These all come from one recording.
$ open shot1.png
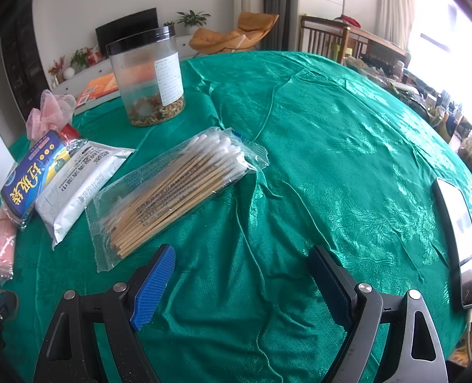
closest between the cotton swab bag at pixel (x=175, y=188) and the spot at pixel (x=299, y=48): The cotton swab bag at pixel (x=175, y=188)
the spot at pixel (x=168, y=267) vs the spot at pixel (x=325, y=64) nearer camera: The spot at pixel (x=168, y=267)
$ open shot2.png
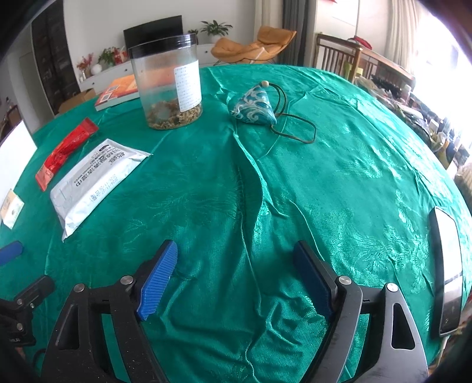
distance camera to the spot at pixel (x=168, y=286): 10.0 cm
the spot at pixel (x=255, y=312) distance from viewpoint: 8.9 cm
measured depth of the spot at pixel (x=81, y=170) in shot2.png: 14.6 cm
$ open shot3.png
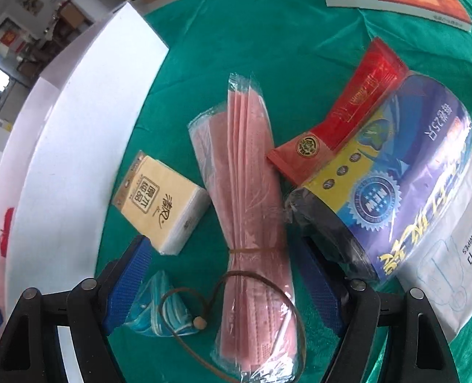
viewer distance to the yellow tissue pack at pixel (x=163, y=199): 14.3 cm
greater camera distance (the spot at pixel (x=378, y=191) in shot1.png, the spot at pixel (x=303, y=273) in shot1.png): The spot at pixel (x=378, y=191) in shot1.png
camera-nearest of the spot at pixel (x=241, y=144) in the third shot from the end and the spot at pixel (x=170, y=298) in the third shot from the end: The spot at pixel (x=170, y=298) in the third shot from the end
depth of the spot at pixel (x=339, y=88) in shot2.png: 34.4 cm
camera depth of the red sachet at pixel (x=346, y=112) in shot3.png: 11.7 cm
